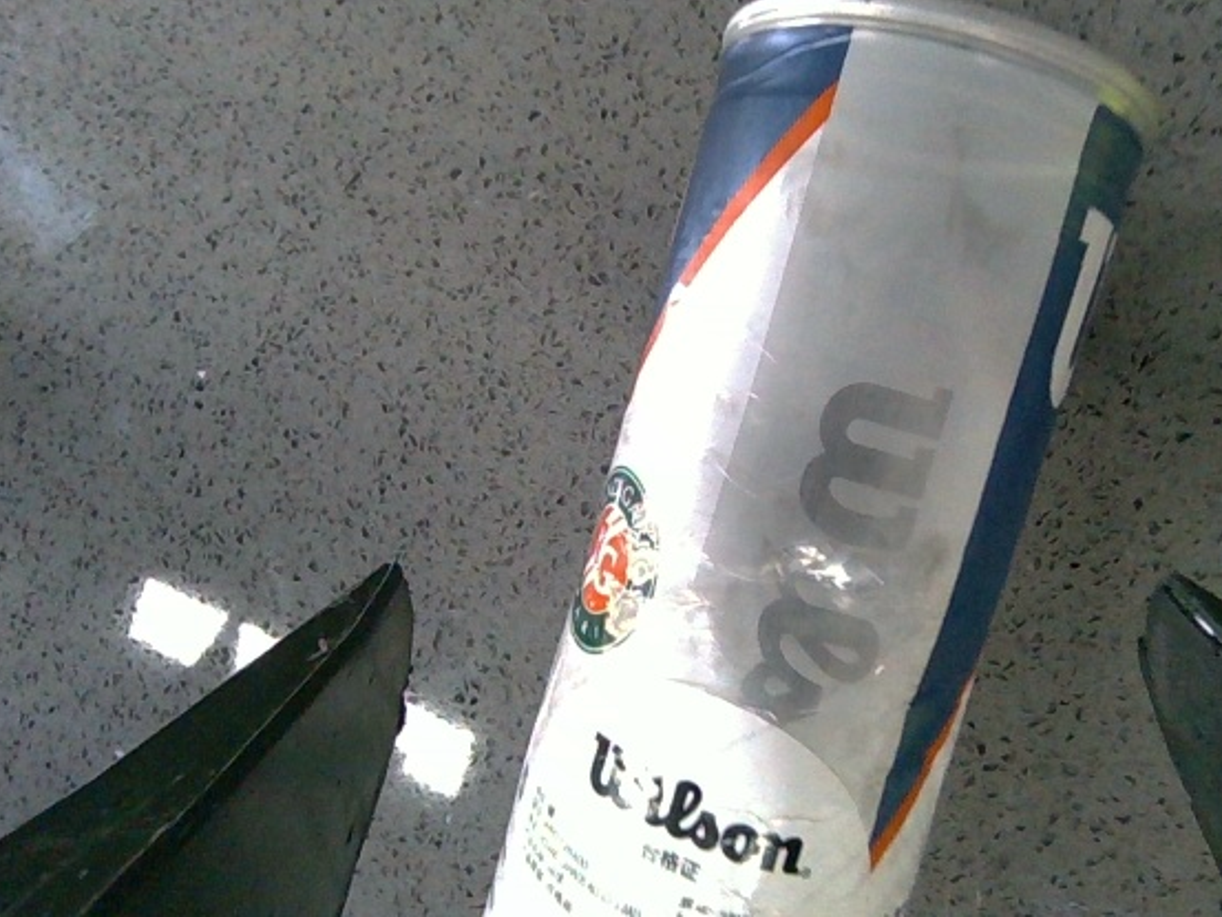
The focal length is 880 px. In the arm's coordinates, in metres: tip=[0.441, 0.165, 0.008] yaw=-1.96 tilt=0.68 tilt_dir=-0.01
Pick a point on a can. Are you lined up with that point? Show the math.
Can: at (918, 164)
Spot straight below the gripper: (789, 577)
Error right in the image ≈ 0.018 m
Error up in the image ≈ 0.055 m
Image right, in the arm's axes = (cos(yaw), sin(yaw)) = (cos(-1.96), sin(-1.96)) = (-0.379, -0.925)
Image up, in the arm's axes = (-sin(yaw), cos(yaw)) = (0.925, -0.379)
Move = error right × image right + error up × image up = 0.018 × (-0.379, -0.925) + 0.055 × (0.925, -0.379) = (0.044, -0.037) m
Target = tip + move = (0.441, 0.165) + (0.044, -0.037) = (0.485, 0.128) m
Distance to move = √(0.044² + (-0.037)²) = 0.057 m
Lined up (within 0.02 m)? 0.057 ≥ 0.02, so no
